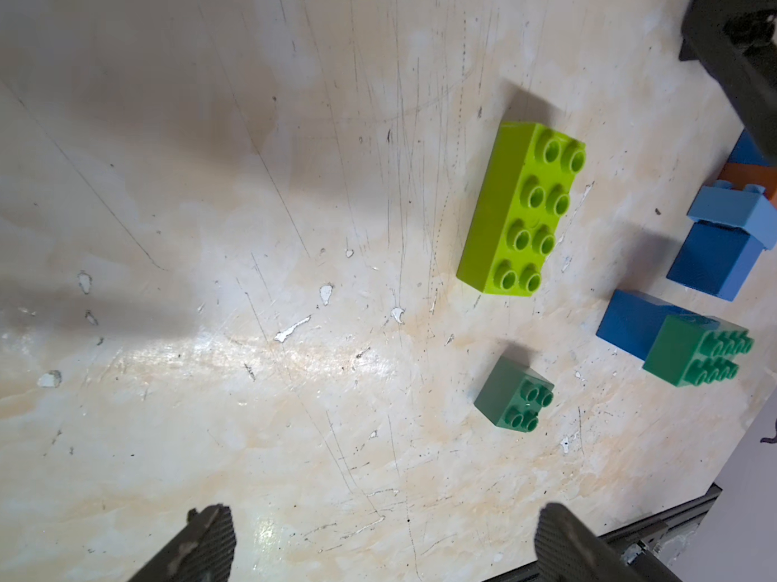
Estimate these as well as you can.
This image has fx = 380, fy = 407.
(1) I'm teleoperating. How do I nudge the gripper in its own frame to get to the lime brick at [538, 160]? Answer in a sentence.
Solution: Head 60 millimeters to the right, 73 millimeters up and 90 millimeters forward.
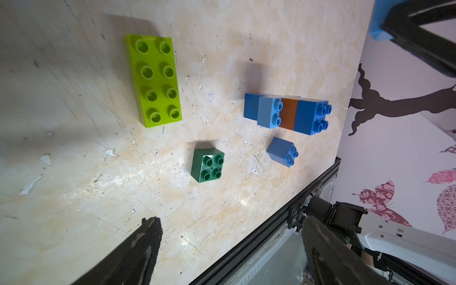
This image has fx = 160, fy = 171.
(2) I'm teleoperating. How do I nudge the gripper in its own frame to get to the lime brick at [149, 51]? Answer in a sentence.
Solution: Head 59 millimeters to the left, 87 millimeters up and 70 millimeters forward.
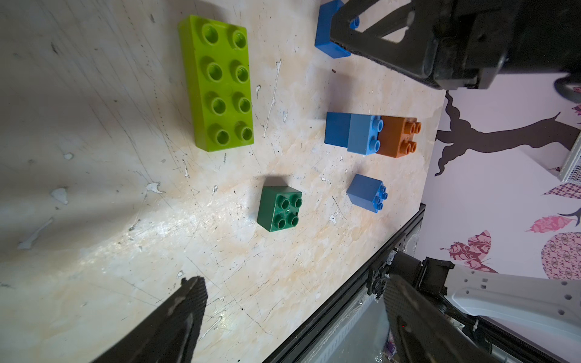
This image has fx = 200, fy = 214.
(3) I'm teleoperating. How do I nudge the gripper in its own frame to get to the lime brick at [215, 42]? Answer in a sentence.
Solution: Head 40 millimeters to the left, 98 millimeters up and 59 millimeters forward.
